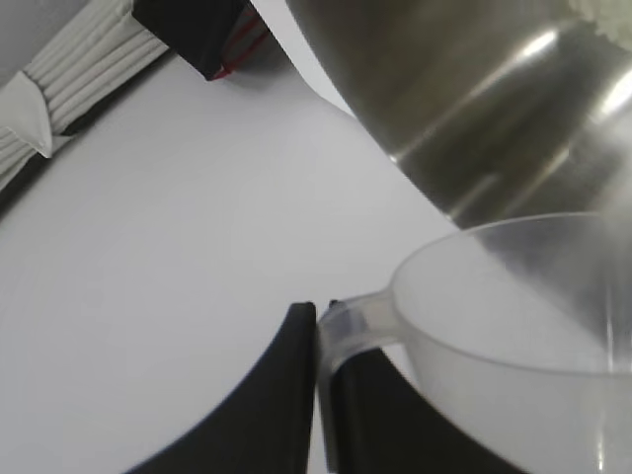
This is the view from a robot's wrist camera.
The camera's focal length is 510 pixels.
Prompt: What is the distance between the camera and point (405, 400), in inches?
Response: 3.2

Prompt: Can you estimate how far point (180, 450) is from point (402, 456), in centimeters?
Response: 2.8

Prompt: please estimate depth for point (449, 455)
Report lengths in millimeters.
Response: 65

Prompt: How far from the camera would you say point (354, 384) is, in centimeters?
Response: 8.6

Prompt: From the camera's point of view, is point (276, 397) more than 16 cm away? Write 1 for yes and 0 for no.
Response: 0

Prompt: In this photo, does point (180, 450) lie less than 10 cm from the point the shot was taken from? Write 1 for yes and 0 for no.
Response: 1

